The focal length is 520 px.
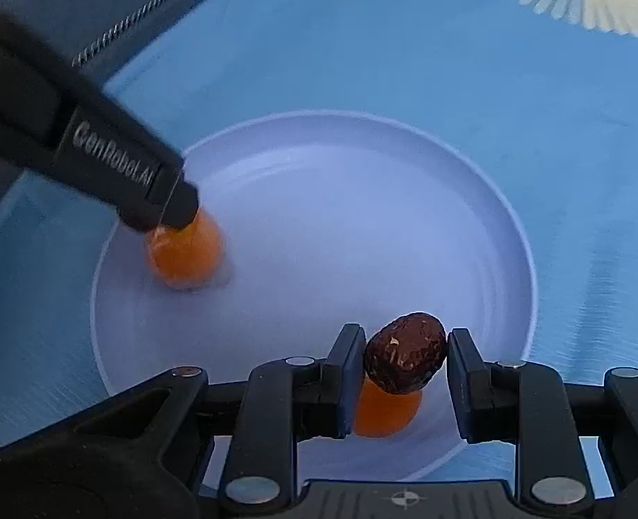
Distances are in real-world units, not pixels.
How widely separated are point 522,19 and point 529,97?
0.102 meters

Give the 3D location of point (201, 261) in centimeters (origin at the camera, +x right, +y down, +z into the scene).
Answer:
(-5.4, 0.1, 23.4)

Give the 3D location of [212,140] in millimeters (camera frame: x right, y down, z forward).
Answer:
(-59, -63, 274)

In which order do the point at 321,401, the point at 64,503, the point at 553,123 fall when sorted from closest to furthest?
the point at 64,503 → the point at 321,401 → the point at 553,123

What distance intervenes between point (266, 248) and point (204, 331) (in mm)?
52

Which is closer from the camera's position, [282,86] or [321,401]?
[321,401]

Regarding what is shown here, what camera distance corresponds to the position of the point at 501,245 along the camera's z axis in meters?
0.230

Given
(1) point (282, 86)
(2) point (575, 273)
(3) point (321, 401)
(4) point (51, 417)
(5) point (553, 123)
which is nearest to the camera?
(3) point (321, 401)

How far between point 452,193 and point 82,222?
0.679ft

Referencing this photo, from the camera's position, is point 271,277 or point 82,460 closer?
point 82,460

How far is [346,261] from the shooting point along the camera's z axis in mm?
251

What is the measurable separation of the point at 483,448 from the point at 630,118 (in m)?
0.245

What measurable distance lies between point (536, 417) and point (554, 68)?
0.330m

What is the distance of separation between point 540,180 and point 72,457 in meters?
0.276

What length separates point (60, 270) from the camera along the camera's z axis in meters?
0.262

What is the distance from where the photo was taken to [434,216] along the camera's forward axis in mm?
252

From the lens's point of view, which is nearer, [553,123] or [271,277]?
[271,277]

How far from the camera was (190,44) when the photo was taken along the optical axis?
36.0 centimetres

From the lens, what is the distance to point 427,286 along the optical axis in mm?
237

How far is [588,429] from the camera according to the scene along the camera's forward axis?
8.5cm

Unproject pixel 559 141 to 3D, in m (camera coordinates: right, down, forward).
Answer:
(0.148, -0.072, 0.291)

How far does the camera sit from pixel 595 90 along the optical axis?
0.313 metres

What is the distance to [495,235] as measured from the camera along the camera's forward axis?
234 millimetres
